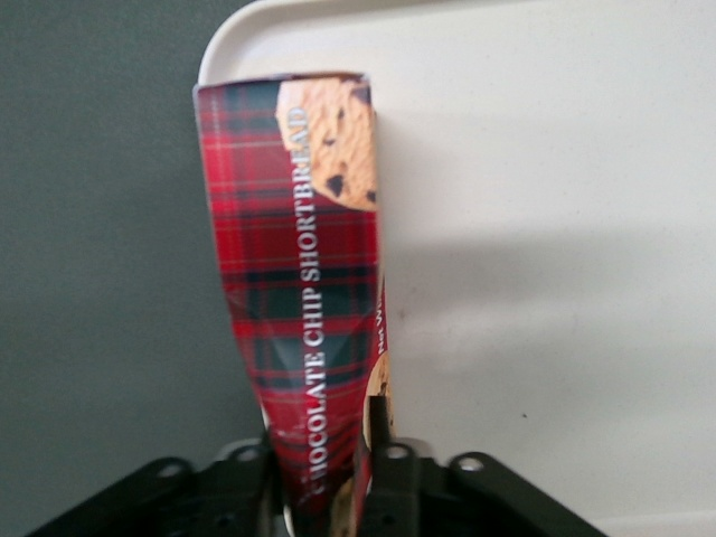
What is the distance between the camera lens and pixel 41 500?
0.745ft

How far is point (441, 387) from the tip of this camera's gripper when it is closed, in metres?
0.067

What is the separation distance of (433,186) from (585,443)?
14.9 cm

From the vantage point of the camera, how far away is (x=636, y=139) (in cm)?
17.5

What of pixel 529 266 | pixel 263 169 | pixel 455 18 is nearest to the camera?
pixel 263 169

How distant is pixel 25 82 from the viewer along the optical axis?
172 mm

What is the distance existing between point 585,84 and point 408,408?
0.160m

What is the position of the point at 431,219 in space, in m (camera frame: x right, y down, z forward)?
(0.030, -0.023, 0.185)

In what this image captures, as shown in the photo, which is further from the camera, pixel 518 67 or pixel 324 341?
pixel 518 67

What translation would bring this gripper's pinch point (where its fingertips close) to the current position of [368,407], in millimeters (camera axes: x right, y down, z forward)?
(15, -8, -20)

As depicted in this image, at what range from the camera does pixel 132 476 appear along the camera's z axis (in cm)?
10.7

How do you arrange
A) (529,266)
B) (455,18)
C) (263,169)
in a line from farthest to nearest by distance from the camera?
(529,266) → (455,18) → (263,169)

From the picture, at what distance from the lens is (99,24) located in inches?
6.54

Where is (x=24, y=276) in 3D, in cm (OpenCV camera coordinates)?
(-15.2, 0.1, 19.4)

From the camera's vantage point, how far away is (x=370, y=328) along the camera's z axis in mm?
111

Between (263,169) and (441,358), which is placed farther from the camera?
(441,358)

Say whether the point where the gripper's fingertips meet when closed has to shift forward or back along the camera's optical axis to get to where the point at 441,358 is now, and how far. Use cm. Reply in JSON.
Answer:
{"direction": "forward", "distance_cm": 3.9}

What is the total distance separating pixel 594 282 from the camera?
0.630 ft

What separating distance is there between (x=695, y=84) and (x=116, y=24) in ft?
0.741

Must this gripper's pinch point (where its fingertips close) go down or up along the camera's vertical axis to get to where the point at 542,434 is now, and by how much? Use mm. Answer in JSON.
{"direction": "down", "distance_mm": 27}

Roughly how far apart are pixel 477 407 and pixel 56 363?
0.203 metres

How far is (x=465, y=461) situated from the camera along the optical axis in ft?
0.355

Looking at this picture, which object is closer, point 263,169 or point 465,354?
point 263,169

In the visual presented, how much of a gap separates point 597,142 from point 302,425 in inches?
6.24

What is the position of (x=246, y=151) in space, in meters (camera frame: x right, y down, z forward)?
(-0.026, -0.028, 0.097)

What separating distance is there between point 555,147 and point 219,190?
139 mm

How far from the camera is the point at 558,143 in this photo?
17.6 cm
